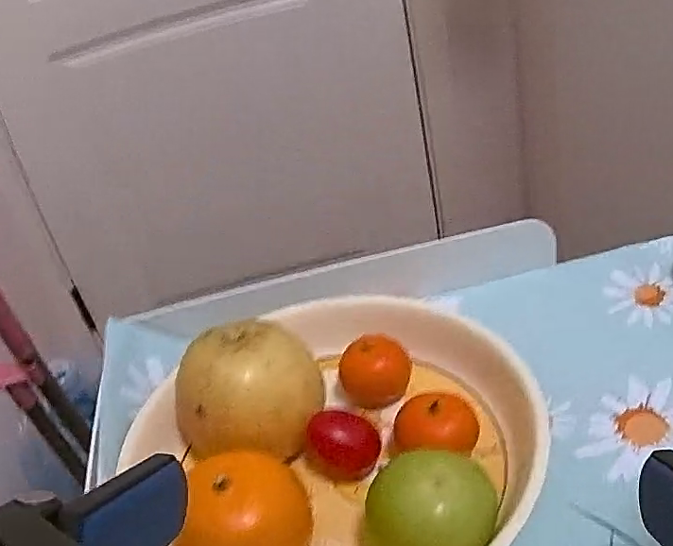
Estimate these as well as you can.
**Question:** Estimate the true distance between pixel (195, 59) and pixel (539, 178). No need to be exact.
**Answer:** 27 in

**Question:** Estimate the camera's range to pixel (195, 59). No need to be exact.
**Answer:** 46 in

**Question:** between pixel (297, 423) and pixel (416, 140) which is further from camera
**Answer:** pixel (416, 140)

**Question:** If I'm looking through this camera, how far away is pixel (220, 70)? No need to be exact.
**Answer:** 47 in

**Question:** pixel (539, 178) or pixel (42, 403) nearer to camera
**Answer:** pixel (42, 403)

